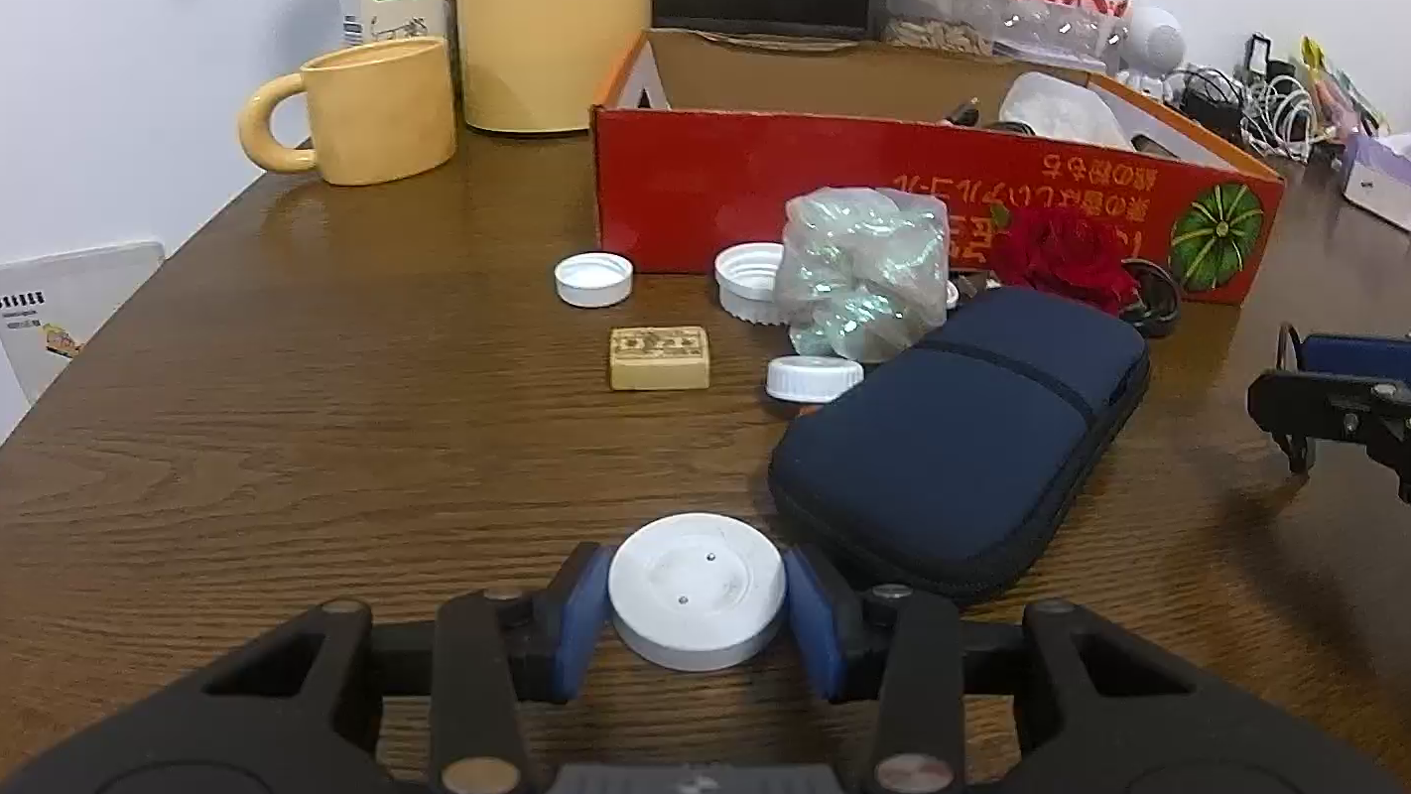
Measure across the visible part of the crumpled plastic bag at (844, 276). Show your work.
Actual size ~ 5.5 cm
Edges: (776, 276), (948, 276)
Apparent size = 948 - 776 = 172 px
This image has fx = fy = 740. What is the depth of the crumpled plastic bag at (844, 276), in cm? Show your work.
Distance = focal length * actual size / apparent size = 740 * 5.5 / 172 = 23.7 cm
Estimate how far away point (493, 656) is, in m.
0.082
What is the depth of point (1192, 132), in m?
0.341
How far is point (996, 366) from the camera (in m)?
0.194
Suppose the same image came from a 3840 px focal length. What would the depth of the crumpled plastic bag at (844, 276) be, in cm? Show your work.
Distance = focal length * actual size / apparent size = 3840 * 5.5 / 172 = 122.8 cm
